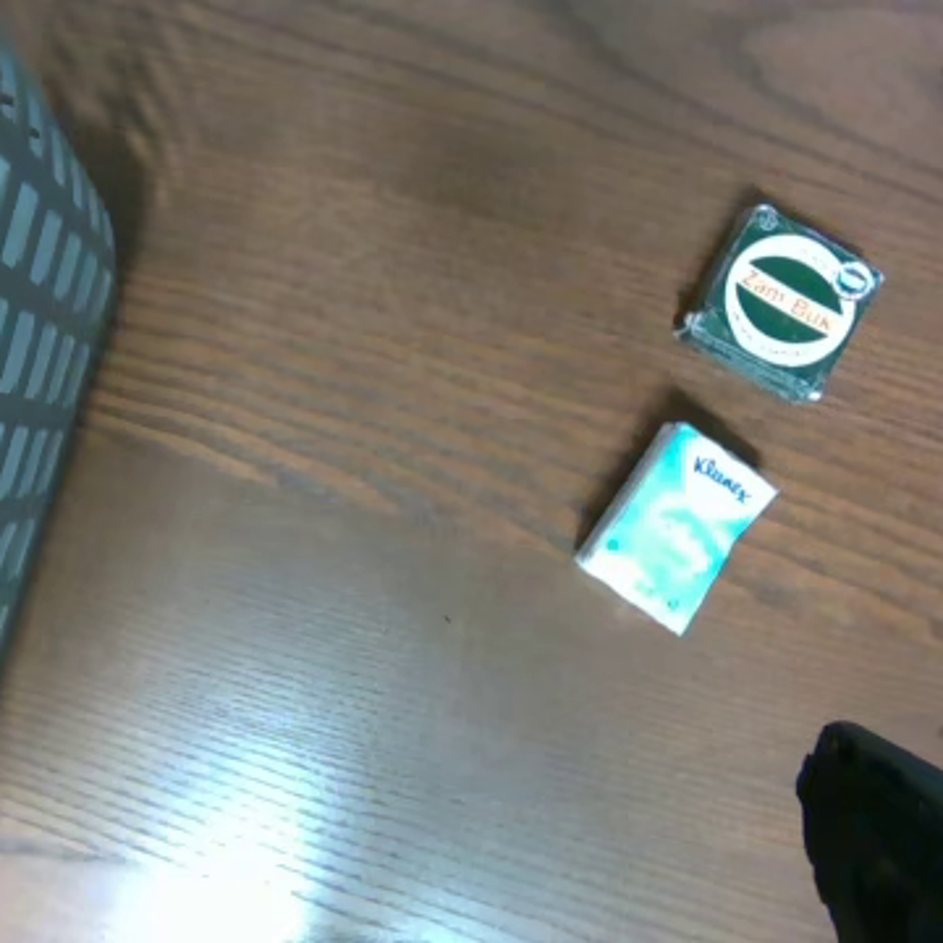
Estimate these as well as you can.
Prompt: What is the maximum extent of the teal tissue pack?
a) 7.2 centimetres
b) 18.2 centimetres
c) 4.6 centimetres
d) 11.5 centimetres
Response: a

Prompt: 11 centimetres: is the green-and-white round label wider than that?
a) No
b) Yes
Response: a

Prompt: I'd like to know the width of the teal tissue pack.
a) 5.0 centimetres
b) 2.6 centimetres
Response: a

